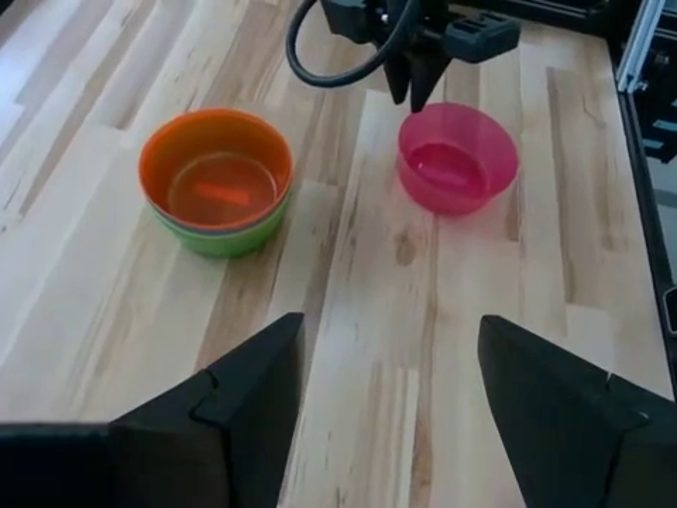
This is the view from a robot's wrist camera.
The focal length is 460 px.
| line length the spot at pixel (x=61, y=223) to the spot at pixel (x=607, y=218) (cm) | 53 |
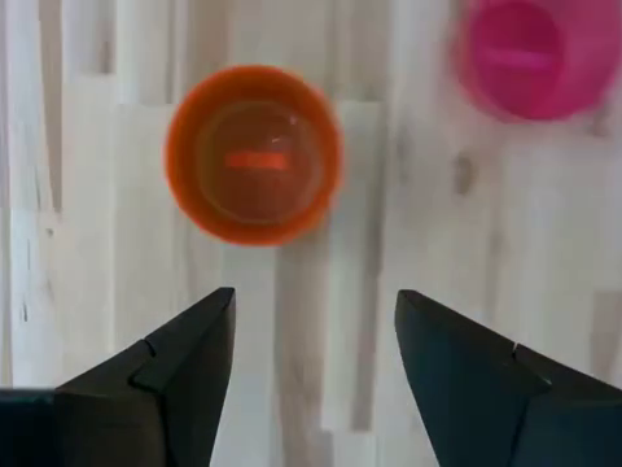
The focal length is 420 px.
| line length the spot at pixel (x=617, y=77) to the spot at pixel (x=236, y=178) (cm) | 31 |
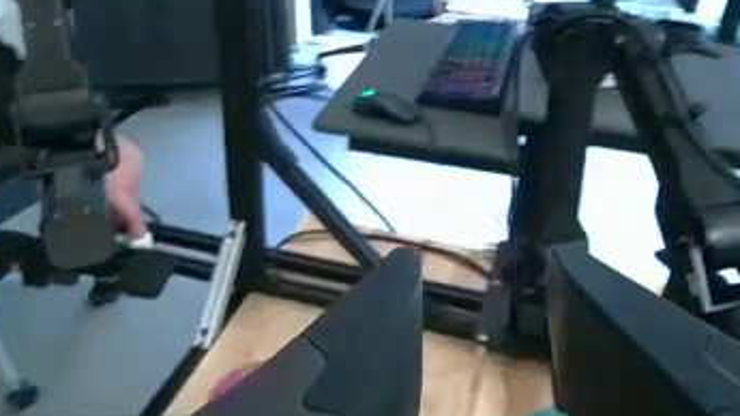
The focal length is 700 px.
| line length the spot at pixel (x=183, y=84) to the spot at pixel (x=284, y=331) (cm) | 290 |
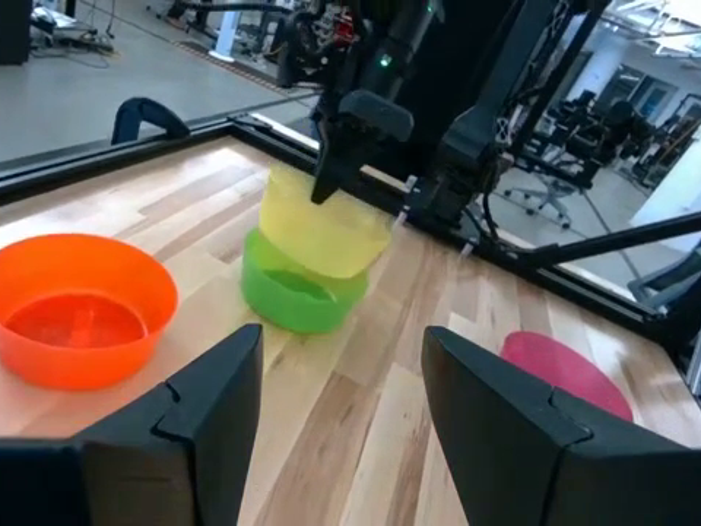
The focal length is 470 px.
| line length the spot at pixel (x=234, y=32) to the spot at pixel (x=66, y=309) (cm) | 563 |
